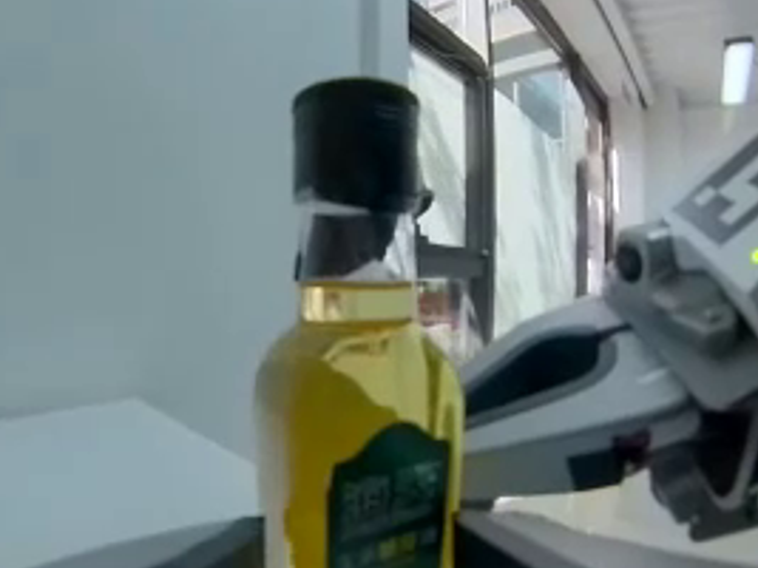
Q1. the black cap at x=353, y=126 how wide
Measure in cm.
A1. 3.1 centimeters

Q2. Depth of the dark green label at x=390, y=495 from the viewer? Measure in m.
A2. 0.104 meters

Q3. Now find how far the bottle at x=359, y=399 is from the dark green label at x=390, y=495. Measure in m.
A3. 0.028 meters

